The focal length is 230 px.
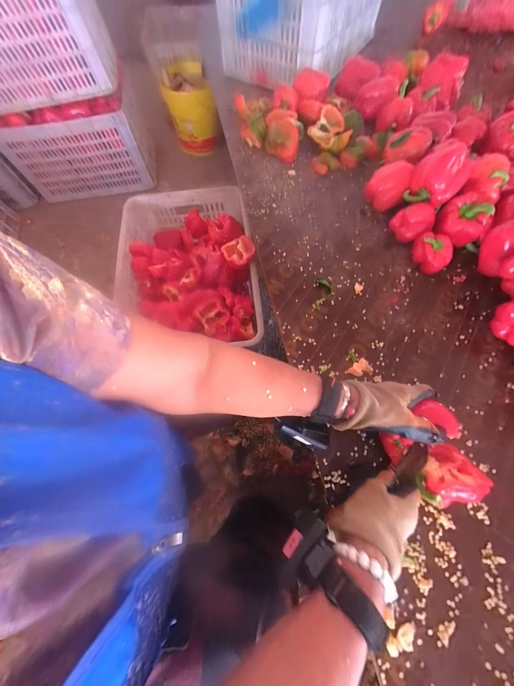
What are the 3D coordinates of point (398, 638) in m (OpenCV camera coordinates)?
(0.167, 0.350, 0.277)

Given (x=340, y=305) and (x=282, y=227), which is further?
(x=282, y=227)

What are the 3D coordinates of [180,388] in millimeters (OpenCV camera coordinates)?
(-77, 46, 237)

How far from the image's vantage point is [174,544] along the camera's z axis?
208 mm

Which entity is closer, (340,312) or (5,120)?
(340,312)

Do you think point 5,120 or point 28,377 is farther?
point 5,120

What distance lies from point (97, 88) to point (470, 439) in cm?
128.4

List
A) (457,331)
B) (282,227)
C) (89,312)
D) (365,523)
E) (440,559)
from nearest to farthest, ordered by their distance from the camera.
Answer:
(89,312), (365,523), (440,559), (457,331), (282,227)

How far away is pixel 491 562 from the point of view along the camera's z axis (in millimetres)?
306

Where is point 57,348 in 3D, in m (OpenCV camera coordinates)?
(-0.112, 0.003, 0.131)

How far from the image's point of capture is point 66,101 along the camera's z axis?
0.74 m

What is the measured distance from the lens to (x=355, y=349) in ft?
1.39

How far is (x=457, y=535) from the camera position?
1.043ft

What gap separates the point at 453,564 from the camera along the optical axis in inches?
12.05

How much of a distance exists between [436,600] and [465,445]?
0.665 ft

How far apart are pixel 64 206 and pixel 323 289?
1.19 metres

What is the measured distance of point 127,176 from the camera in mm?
955

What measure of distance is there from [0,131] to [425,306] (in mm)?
1364

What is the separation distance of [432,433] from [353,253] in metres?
0.37

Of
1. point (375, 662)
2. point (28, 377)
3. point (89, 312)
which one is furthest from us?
point (375, 662)

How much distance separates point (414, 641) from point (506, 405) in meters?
0.35

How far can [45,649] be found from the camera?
0.11m

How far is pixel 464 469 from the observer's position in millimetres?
324
